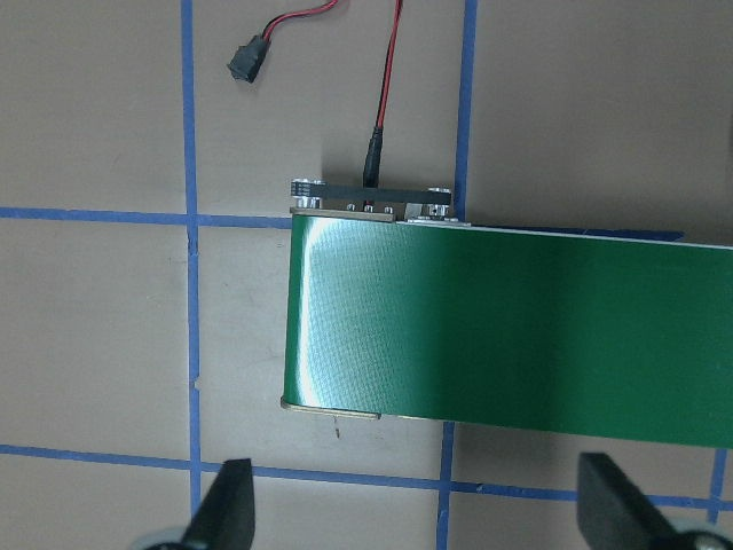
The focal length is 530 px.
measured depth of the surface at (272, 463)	50.2 cm.
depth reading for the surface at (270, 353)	48.6 cm.
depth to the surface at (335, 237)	39.3 cm.
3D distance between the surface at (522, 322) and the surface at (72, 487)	46.3 cm.
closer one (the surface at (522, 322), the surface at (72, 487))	The surface at (522, 322).
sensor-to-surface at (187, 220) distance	47.5 cm.
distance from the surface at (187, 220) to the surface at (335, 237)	16.1 cm.
